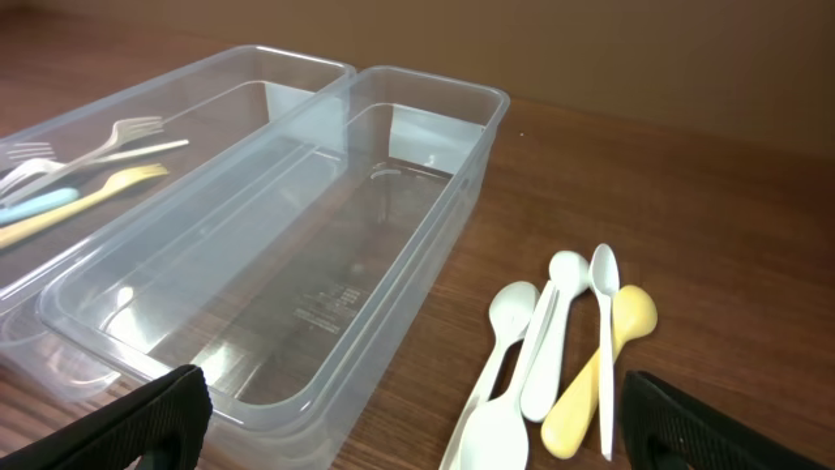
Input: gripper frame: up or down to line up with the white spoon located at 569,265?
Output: down
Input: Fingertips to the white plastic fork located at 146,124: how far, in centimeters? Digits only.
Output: 35
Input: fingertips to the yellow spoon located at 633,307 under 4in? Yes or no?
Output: No
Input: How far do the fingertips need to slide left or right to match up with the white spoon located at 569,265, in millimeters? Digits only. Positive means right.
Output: 118
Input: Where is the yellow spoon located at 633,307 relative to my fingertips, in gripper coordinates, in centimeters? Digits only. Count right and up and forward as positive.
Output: (15, -10, 18)
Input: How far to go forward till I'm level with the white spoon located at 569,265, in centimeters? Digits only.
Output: 21
